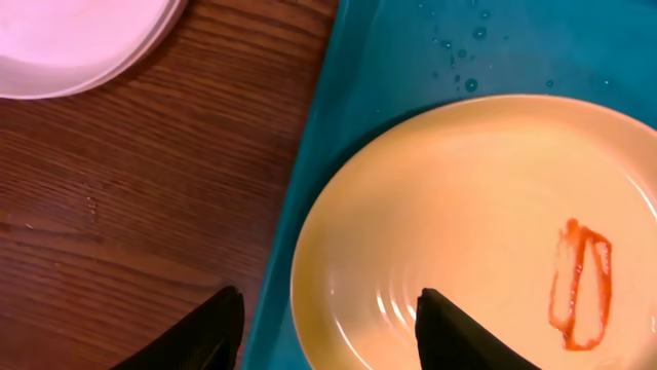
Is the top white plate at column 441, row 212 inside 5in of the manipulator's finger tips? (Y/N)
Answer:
Y
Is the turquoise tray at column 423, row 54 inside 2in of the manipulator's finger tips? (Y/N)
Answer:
N
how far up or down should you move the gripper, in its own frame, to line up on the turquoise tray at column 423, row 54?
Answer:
2.3in up
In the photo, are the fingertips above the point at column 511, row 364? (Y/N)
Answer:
Y
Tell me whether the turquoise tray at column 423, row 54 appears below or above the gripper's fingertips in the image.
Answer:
above
